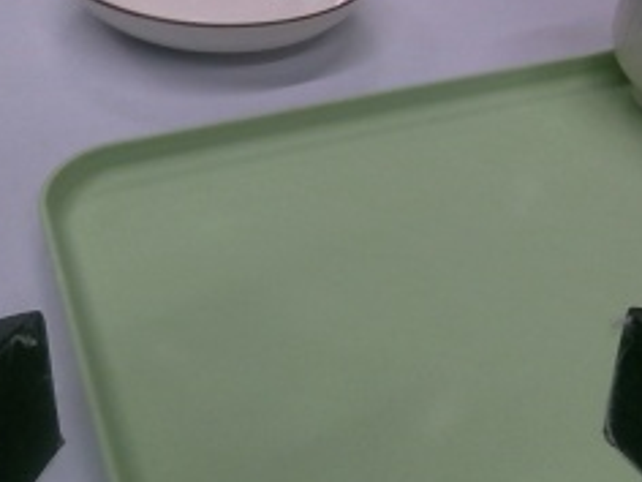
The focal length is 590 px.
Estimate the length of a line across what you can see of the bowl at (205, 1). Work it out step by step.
Physical span ≈ 13.4 cm
Opposite edges: (91, 9), (352, 9)
Apparent span = 352 - 91 = 261 px
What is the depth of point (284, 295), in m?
0.21
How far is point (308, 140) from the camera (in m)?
0.27
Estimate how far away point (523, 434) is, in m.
0.18
